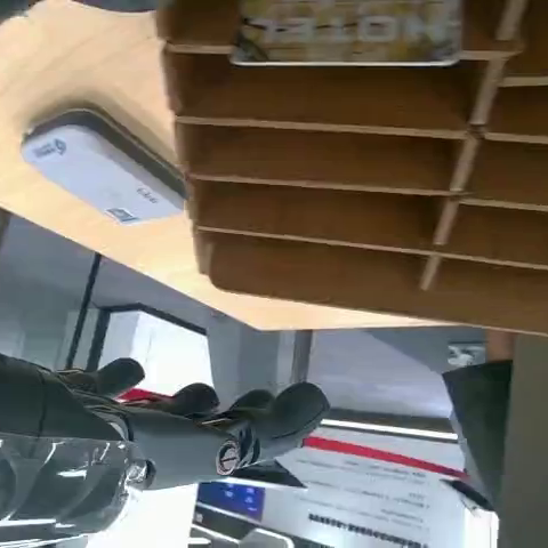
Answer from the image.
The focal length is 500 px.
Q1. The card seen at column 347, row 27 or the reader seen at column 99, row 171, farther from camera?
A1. The reader.

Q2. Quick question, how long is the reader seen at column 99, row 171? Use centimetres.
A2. 12.8 centimetres.

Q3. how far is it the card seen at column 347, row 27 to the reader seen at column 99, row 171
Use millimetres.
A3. 267 millimetres.

